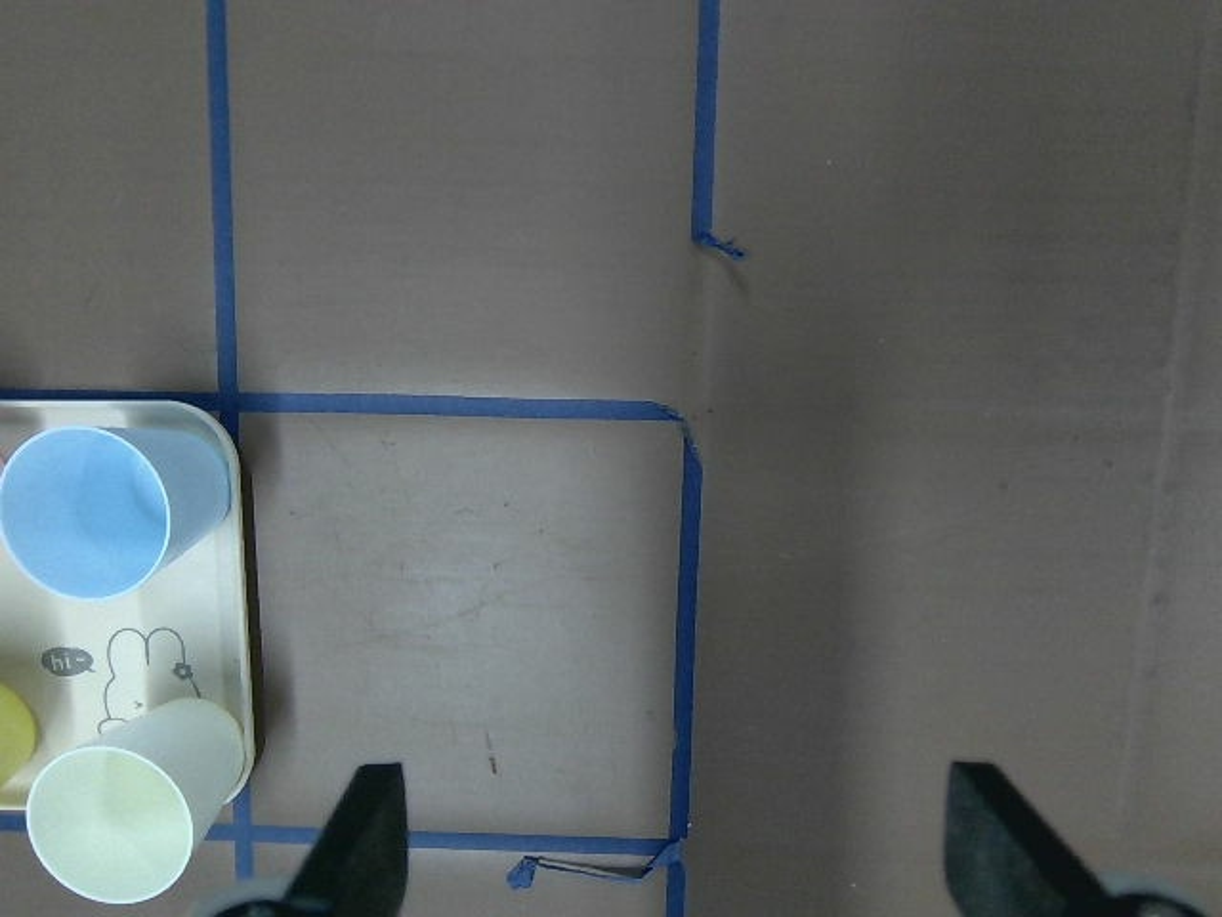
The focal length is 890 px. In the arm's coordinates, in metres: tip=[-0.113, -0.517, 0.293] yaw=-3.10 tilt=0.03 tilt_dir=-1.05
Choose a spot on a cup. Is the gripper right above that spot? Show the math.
Cup: pixel (121, 810)
Where the gripper would land: (652, 522)
Offset right in the picture ~ -0.275 m
Offset up in the picture ~ -0.143 m
Picture right, in the arm's axes = (cos(yaw), sin(yaw)) = (cos(-3.10), sin(-3.10)) = (-0.999, -0.042)
Picture up, in the arm's axes = (-sin(yaw), cos(yaw)) = (0.042, -0.999)
Move = offset right * picture right + offset up * picture up = -0.275 * (-0.999, -0.042) + (-0.143) * (0.042, -0.999) = (0.269, 0.154) m
Target = tip + move = (-0.113, -0.517) + (0.269, 0.154) = (0.156, -0.363) m
Distance to move = sqrt(0.269**2 + 0.154**2) = 0.310 m
Lined up (within 0.02 m)? 0.310 >= 0.02, so no
